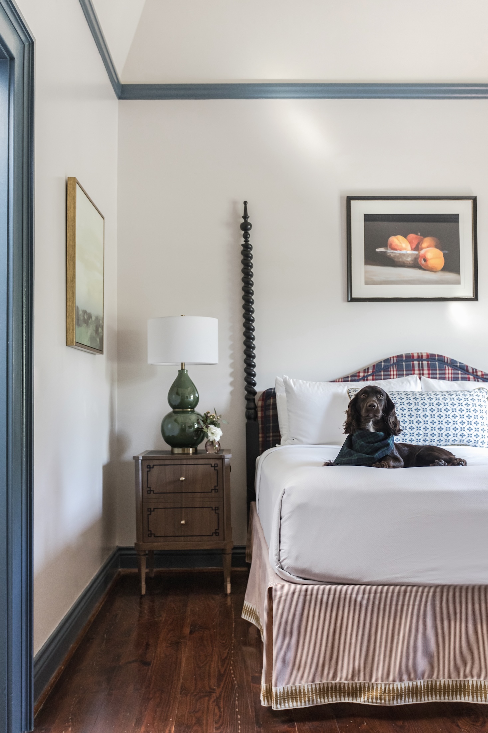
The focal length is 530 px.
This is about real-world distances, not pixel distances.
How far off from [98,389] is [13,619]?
1383mm

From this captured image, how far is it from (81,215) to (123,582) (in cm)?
193

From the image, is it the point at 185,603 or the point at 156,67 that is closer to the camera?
the point at 185,603

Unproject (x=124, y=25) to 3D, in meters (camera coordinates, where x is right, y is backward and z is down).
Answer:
(-0.66, -2.96, -1.89)

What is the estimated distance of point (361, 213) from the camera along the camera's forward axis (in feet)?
10.8

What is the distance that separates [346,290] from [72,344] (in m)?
1.76

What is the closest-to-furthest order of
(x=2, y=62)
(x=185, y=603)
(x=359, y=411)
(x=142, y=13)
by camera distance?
(x=2, y=62) → (x=359, y=411) → (x=185, y=603) → (x=142, y=13)

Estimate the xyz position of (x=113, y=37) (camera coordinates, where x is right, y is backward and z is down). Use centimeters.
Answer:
(-71, -291, -179)

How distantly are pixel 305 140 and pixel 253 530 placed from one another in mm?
2343

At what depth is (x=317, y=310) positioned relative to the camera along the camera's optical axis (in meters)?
3.26

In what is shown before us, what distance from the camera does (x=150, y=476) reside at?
2729mm

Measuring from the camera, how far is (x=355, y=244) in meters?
3.28

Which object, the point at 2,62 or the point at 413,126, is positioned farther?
the point at 413,126

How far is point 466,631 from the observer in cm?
160

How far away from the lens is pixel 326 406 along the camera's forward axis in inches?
112

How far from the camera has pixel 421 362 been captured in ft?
10.4

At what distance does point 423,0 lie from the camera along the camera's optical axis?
301cm

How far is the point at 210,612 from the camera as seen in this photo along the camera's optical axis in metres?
2.43

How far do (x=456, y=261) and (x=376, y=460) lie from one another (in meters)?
1.89

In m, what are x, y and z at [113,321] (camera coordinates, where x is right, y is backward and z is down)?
(-0.77, -3.14, -0.26)

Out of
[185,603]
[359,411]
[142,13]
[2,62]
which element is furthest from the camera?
[142,13]

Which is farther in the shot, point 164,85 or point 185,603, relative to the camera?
point 164,85

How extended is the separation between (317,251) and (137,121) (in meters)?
1.37
